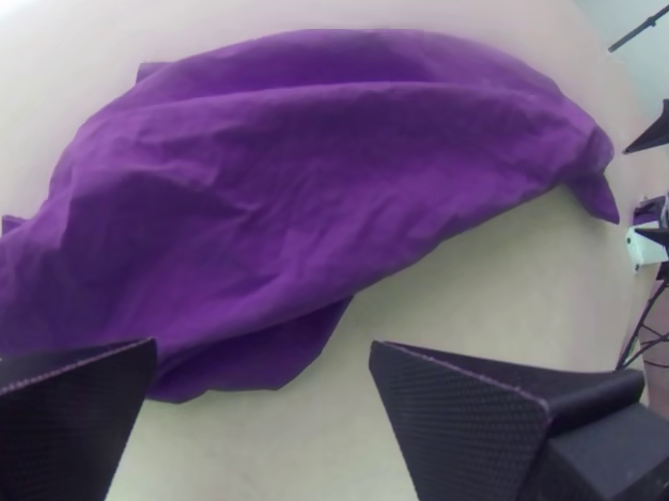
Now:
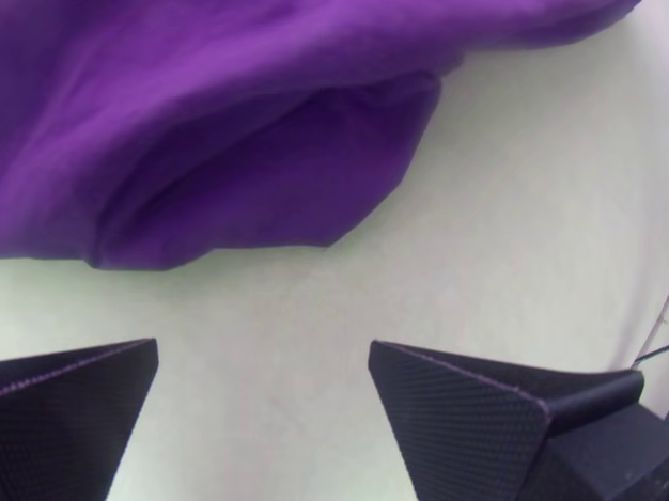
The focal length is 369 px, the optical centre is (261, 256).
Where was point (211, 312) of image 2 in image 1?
[206, 424]
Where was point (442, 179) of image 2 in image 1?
[355, 344]
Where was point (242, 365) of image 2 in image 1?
[224, 455]
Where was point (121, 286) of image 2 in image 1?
[153, 407]
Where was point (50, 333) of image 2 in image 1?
hidden
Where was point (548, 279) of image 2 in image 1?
hidden
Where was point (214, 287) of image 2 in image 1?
[208, 411]
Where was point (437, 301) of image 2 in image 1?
[352, 420]
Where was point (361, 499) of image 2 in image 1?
out of view
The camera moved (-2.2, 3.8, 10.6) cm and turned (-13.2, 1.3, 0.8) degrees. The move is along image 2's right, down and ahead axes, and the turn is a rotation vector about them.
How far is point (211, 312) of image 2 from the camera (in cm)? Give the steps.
Match in image 1: (206, 424)
Lens distortion: too large to triangulate
Depth by eye ≈ 15.0 cm
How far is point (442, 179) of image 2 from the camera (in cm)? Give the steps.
Match in image 1: (355, 344)
Lens distortion: too large to triangulate
Depth by eye ≈ 15.2 cm
